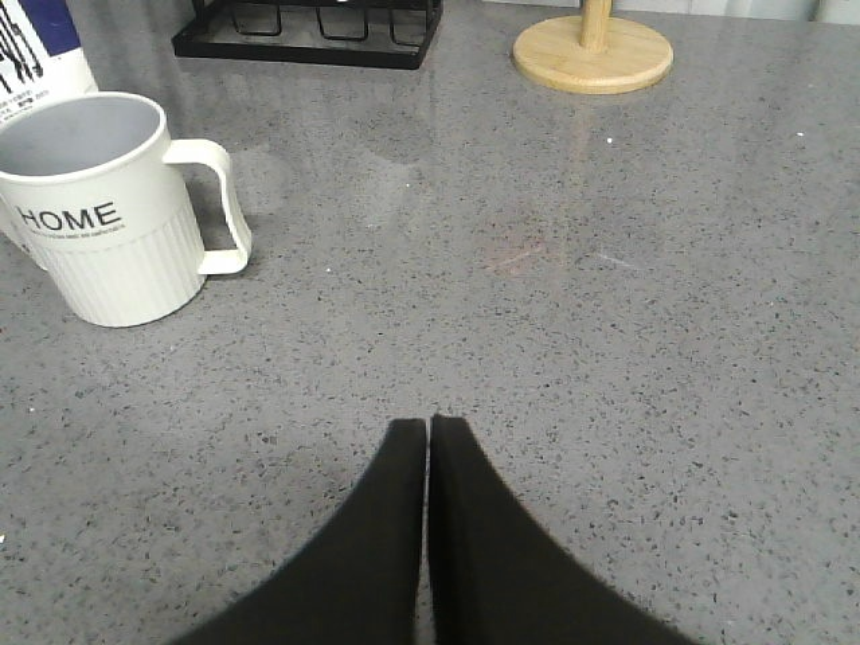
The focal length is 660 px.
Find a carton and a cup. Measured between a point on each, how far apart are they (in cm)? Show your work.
Carton: at (40, 55), depth ~ 34.0 cm
Cup: at (112, 207), depth ~ 30.5 cm
Gap in the image plane ~ 9.8 cm
Depth gap = 34.0 - 30.5 = 3.5 cm
Total distance = sqrt(gap in the image plane**2 + depth gap**2) = sqrt(9.8**2 + 3.5**2) = 10.4 cm
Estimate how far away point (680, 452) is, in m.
0.293
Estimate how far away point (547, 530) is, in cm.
26.8
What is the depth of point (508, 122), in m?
0.505
